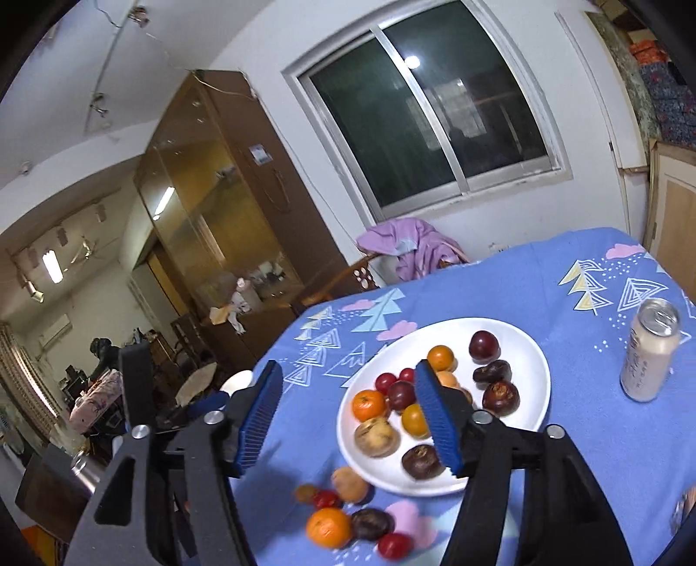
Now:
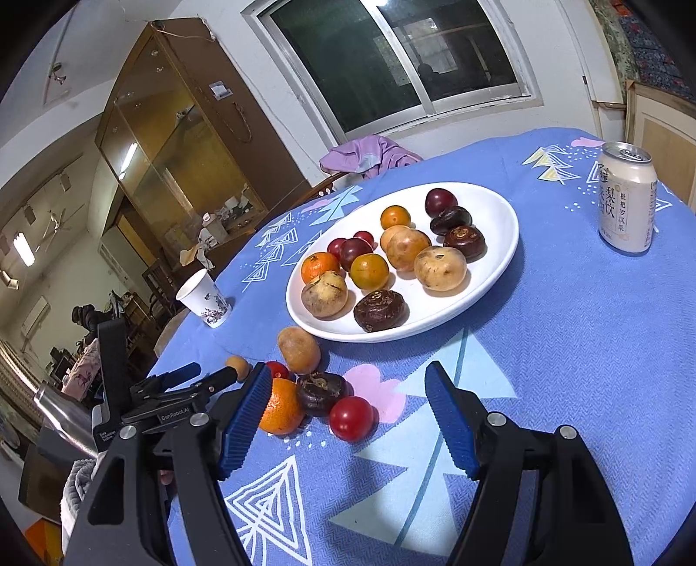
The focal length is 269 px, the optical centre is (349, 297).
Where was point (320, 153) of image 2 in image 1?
[356, 228]
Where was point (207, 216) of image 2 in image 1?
[241, 281]
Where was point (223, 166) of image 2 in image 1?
[261, 234]
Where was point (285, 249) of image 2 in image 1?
[327, 354]
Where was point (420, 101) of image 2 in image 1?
[454, 177]
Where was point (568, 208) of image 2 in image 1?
[597, 348]
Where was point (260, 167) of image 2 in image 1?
[297, 239]
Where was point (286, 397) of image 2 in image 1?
[342, 528]
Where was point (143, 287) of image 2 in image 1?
[169, 332]
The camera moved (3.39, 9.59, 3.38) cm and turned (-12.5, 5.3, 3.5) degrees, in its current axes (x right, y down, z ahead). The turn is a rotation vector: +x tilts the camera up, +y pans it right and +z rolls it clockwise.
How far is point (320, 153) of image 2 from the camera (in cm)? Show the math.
Match in image 1: (356, 228)
Lens distortion: too large to triangulate
Depth ≈ 135.4 cm
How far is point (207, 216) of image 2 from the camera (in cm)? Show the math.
Match in image 1: (241, 281)
Lens distortion: too large to triangulate
Depth ≈ 123.0 cm
